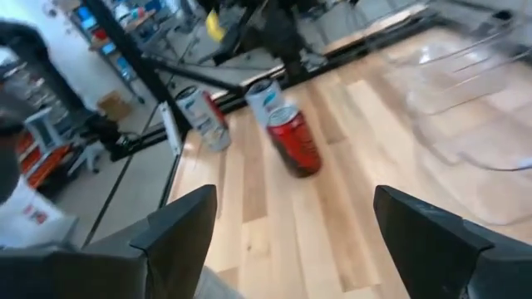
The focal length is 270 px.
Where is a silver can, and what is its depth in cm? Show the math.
Location: (204, 115)
Opposite edges: (185, 88), (225, 147)
Size in the image = √((225 - 185)² + (147 - 88)²) = 71 px
Actual size ≈ 16.1 cm
Depth = focal length × actual size / size in the image = 270 × 16.1 / 71 = 61.2 cm
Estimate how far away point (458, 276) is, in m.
0.065
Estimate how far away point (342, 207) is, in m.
0.400
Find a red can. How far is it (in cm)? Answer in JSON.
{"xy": [288, 129], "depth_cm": 40.6}
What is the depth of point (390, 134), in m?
0.469
